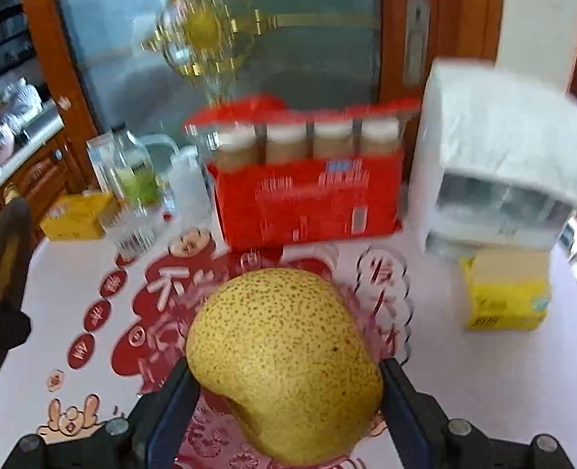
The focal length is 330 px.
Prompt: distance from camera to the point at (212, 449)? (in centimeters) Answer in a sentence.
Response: The point at (212, 449) appears at a camera distance of 26.6 centimeters.

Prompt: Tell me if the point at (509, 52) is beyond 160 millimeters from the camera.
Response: yes

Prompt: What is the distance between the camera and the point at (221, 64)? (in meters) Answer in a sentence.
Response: From where the picture was taken, the point at (221, 64) is about 0.514 meters away.

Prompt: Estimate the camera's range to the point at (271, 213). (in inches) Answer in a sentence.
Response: The point at (271, 213) sits 18.7 inches from the camera.

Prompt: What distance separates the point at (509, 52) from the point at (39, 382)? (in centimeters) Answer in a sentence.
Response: Taking depth into account, the point at (509, 52) and the point at (39, 382) are 91.6 centimeters apart.

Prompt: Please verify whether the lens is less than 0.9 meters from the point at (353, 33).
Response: yes

